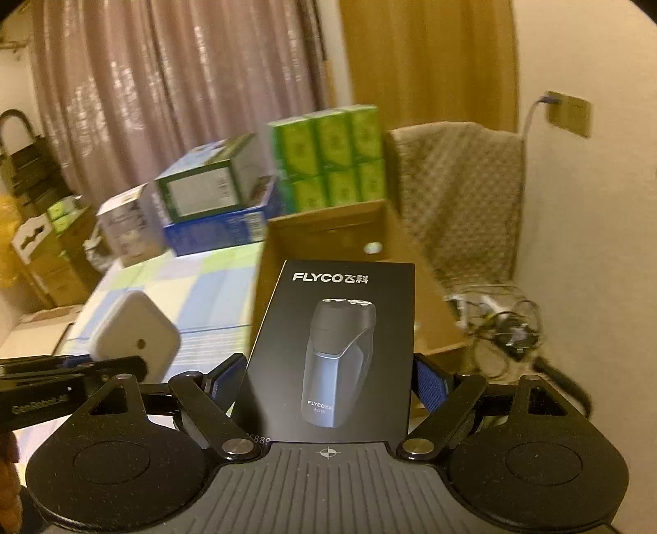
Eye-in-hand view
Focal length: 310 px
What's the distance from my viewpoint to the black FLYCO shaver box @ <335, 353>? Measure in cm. 12.4
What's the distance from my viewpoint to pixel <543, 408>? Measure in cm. 6.7
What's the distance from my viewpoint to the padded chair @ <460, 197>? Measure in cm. 78.9
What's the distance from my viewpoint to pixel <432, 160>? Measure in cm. 73.4
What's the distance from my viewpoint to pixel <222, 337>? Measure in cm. 49.8
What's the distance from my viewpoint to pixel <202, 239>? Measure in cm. 70.5
